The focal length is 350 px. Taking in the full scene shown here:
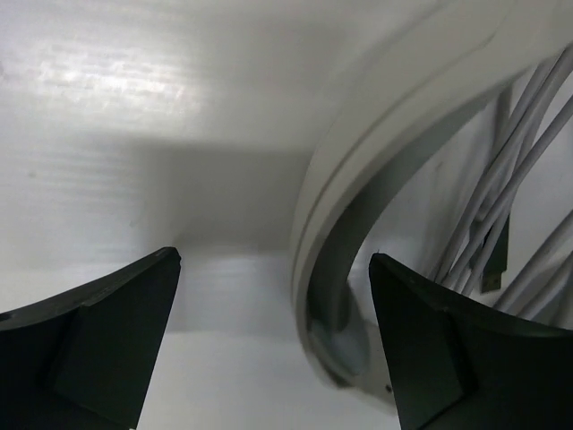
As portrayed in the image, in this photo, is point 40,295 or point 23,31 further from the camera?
point 40,295

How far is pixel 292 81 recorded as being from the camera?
134mm

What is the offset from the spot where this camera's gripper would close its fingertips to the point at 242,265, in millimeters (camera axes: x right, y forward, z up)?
(-14, 10, -5)

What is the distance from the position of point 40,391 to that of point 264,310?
4.26 inches

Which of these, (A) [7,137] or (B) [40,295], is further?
(B) [40,295]

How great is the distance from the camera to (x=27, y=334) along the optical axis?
66 mm

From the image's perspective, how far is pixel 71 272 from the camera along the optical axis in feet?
0.490

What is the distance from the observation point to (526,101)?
150mm

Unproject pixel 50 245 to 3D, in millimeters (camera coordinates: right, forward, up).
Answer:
(-97, 144, -11)

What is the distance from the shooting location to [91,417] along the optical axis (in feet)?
0.289

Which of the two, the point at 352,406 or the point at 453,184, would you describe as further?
the point at 352,406

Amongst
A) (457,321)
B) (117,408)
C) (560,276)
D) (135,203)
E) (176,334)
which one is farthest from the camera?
(560,276)

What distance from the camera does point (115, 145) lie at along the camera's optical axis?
0.437 ft

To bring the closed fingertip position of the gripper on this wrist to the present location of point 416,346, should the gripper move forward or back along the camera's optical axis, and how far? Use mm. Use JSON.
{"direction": "back", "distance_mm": 54}

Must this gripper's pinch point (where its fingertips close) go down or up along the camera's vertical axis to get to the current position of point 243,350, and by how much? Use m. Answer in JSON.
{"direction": "down", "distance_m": 0.050}

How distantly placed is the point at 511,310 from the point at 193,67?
20.2 cm

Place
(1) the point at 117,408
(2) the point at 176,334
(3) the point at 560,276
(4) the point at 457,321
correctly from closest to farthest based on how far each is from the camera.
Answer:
(4) the point at 457,321, (1) the point at 117,408, (2) the point at 176,334, (3) the point at 560,276

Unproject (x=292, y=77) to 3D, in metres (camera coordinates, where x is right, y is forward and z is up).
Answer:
(0.002, 0.133, 0.054)

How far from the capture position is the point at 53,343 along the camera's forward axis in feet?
0.239

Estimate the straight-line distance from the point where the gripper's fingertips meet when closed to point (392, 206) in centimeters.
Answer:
5.9

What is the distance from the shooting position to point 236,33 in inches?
4.93

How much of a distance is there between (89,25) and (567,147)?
20.4 centimetres

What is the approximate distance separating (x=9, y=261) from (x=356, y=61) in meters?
0.162

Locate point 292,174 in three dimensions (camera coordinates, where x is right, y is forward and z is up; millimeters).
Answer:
(2, 147, 18)

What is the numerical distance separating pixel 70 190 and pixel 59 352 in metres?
0.082

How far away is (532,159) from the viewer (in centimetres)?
16.1

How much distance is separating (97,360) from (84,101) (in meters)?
0.090
